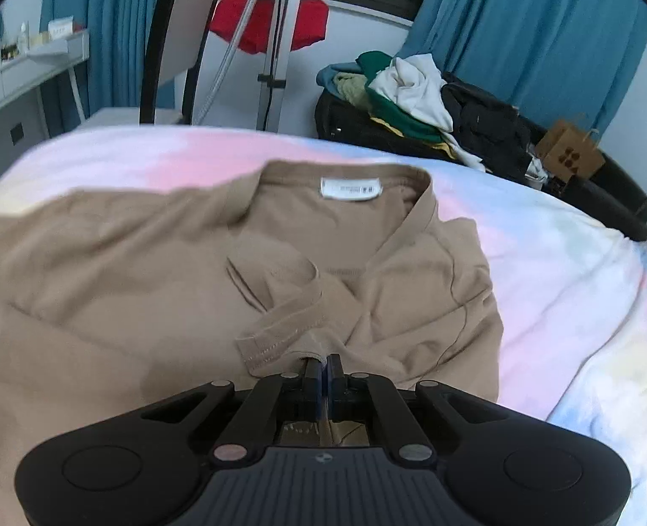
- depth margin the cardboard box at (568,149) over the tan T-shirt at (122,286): 94.9 centimeters.
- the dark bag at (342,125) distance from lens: 95.8 centimeters.
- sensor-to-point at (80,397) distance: 11.7 centimeters.
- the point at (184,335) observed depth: 15.5 centimeters.
